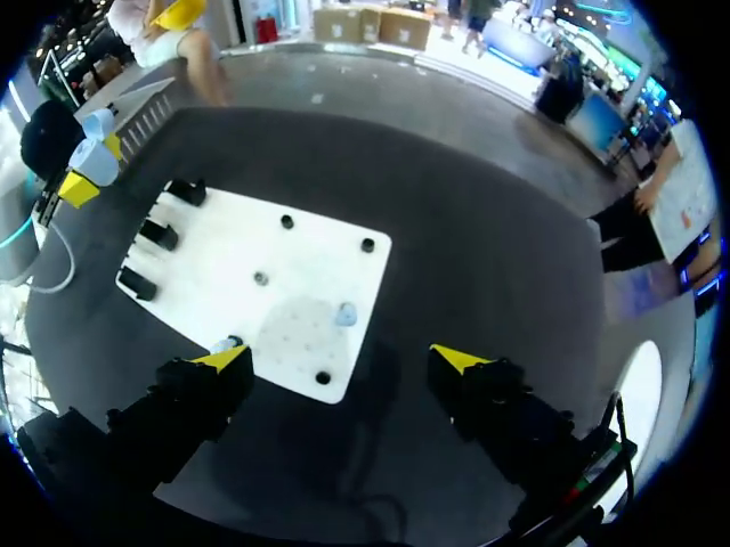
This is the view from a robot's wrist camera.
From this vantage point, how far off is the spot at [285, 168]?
26.1 centimetres
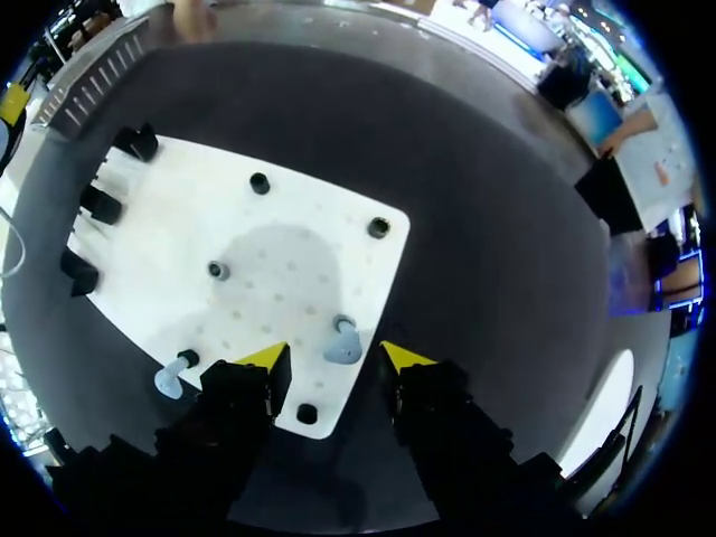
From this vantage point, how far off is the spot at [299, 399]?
12.4 centimetres
